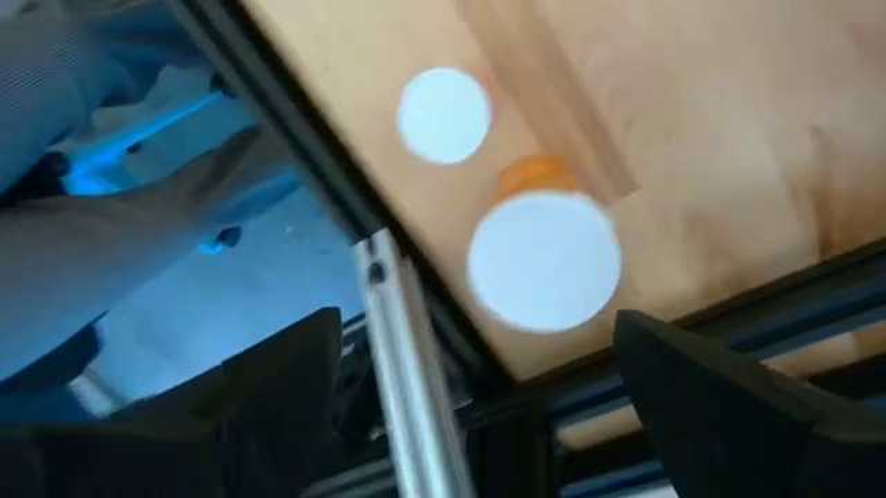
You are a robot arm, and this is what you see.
The white cap at pixel (546, 253) less wide than 2 cm?
1: No
2: Yes

1

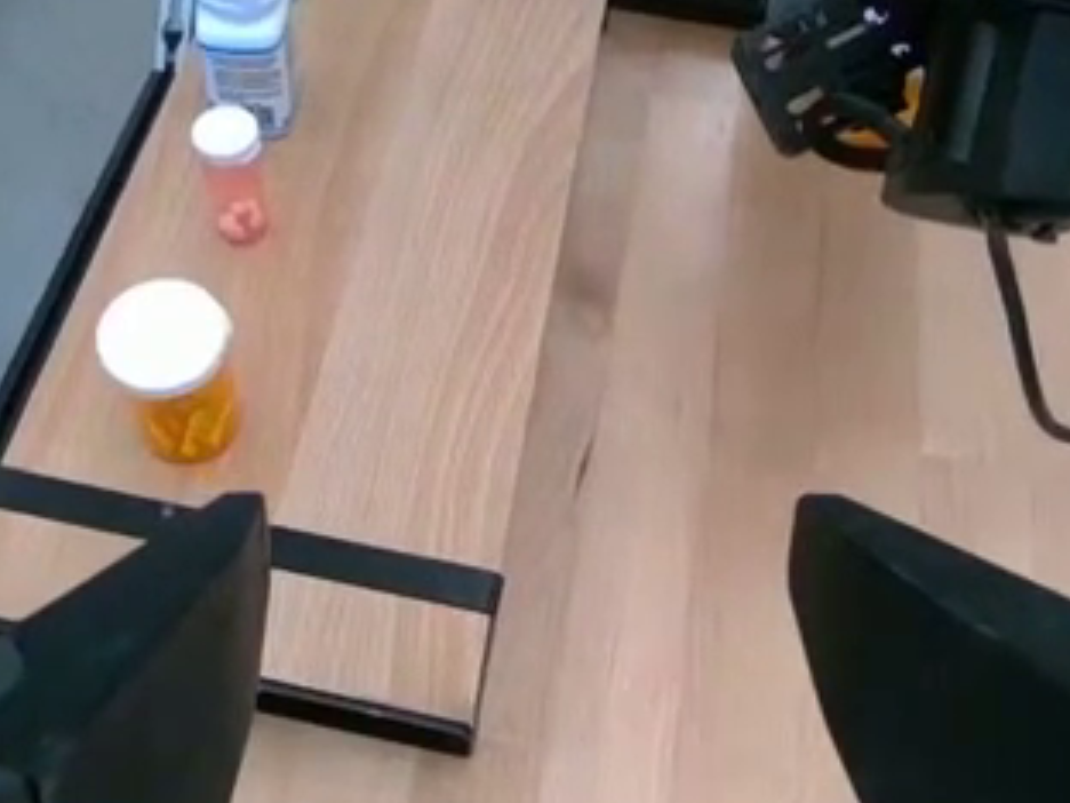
The orange medicine bottle at pixel (162, 324) less wide than 2 cm?
1: No
2: Yes

1

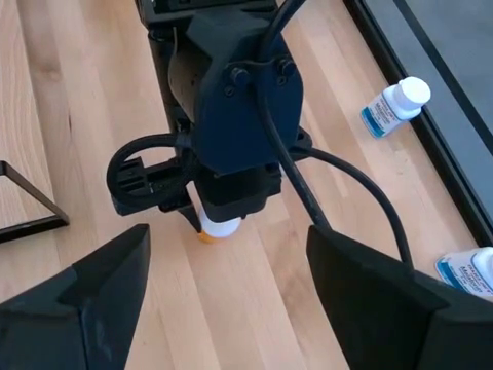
The white bottle at pixel (394, 107) less wide than 9 cm?
1: Yes
2: No

1

